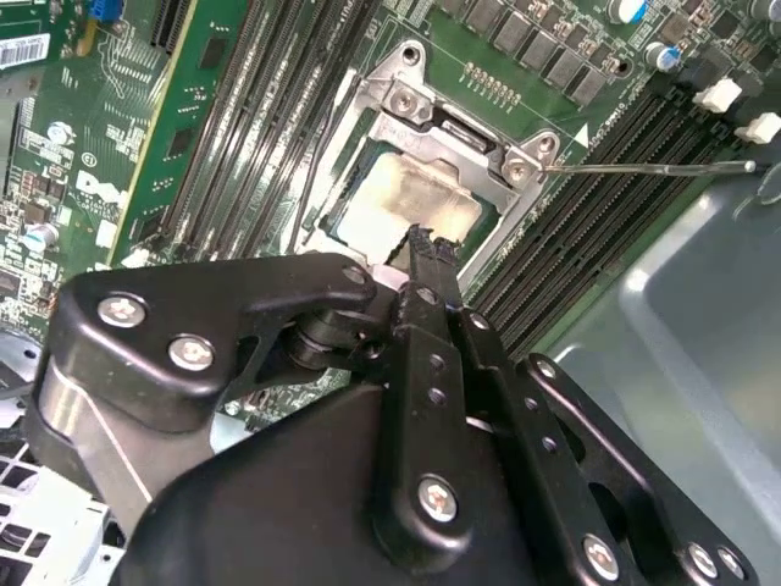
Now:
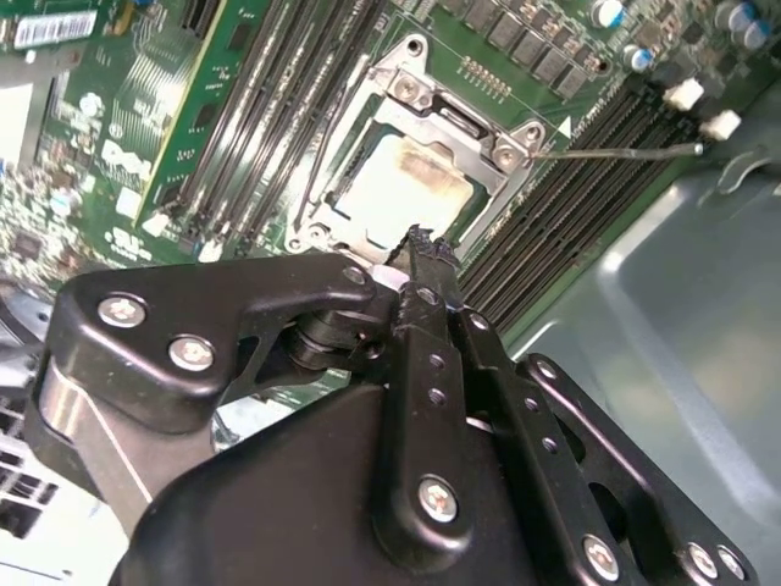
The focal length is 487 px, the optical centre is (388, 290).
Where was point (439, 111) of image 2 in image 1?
[441, 125]
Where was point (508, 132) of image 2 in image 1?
[518, 144]
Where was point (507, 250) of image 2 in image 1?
[520, 271]
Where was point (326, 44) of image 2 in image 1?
[312, 56]
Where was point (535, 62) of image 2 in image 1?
[546, 66]
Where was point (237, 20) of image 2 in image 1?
[208, 34]
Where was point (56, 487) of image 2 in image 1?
[47, 537]
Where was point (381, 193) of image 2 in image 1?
[380, 216]
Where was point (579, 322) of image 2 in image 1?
[602, 348]
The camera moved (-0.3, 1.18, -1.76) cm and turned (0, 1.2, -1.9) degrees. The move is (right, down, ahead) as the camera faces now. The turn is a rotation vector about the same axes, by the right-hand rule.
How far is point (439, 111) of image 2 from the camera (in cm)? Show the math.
In image 1: (441, 125)
Lens distortion: small
Without the rotation = (441, 125) rotated by (0, -1.2, 1.9) degrees = (436, 127)
Disparity in y = 127 - 111 = 16 px
Pixels from centre = 127 - 290 = -163 px
Depth = (focal length · move down - pixels from centre · move ahead) / disparity = (487 · 1.18 - (-163) · (-1.76)) / 16 = (574.66 - 286.88) / 16 = 287.78 / 16 = 18.0 cm
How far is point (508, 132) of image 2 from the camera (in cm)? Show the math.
In image 1: (518, 144)
Lens distortion: small
Without the rotation = (518, 144) rotated by (0, -1.2, 1.9) degrees = (512, 149)
Disparity in y = 149 - 132 = 17 px
Pixels from centre = 149 - 290 = -141 px
Depth = (focal length · move down - pixels from centre · move ahead) / disparity = (487 · 1.18 - (-141) · (-1.76)) / 17 = (574.66 - 248.16) / 17 = 326.5 / 17 = 19.2 cm
